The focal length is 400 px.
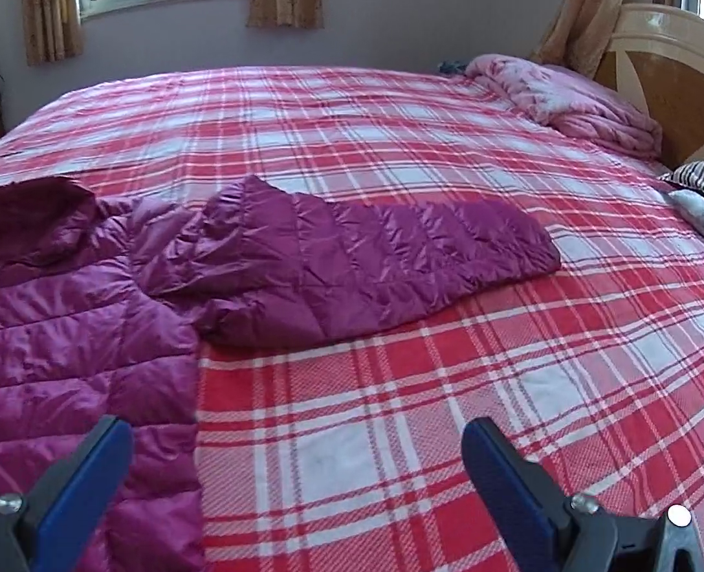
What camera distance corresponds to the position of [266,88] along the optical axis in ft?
2.876

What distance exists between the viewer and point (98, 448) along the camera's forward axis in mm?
80

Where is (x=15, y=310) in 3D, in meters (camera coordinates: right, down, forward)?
(-0.274, 0.017, 0.240)

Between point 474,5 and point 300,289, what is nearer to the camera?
point 300,289

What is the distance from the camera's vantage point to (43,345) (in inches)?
8.59

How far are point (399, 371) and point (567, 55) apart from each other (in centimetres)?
158.9

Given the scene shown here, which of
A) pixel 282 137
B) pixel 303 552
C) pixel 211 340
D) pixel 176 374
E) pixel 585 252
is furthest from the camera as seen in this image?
pixel 282 137

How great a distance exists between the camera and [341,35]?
5.974 ft

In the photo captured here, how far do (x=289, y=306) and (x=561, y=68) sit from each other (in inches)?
58.23

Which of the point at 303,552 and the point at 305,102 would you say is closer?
the point at 303,552

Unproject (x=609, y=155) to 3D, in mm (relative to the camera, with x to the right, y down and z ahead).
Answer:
(650, -323, 796)

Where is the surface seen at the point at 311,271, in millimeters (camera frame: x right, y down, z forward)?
(-30, -11, 292)

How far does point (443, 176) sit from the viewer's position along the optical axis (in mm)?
523

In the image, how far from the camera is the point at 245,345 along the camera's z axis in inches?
10.28

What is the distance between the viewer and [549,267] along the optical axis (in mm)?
361

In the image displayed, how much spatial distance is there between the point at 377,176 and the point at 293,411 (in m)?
0.350

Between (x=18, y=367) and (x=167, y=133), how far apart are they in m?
0.506

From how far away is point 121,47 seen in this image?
1.571 metres

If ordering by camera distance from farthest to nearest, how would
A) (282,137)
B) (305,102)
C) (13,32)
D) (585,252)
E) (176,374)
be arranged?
(13,32), (305,102), (282,137), (585,252), (176,374)

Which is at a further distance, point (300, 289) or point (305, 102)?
point (305, 102)

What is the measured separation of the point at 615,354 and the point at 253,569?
320mm

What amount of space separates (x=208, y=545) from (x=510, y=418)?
196 millimetres

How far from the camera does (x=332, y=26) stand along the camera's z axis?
1776mm
